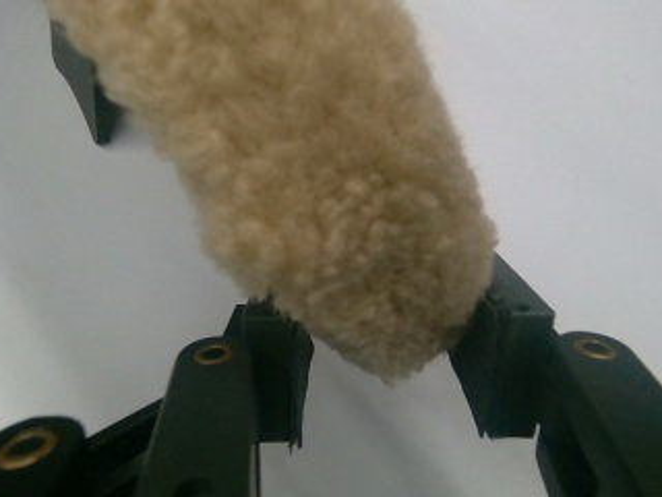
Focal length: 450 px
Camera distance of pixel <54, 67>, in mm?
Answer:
187
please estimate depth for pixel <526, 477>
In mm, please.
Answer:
146
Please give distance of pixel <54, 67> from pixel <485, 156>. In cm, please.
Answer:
18.5
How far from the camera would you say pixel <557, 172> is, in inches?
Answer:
7.6
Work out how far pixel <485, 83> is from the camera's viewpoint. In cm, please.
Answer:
21.0
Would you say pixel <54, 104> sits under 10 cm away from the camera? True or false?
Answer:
False
